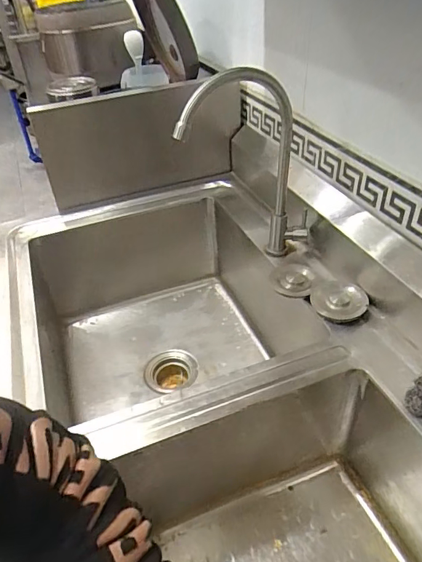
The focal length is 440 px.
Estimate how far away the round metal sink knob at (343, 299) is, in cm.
67.6
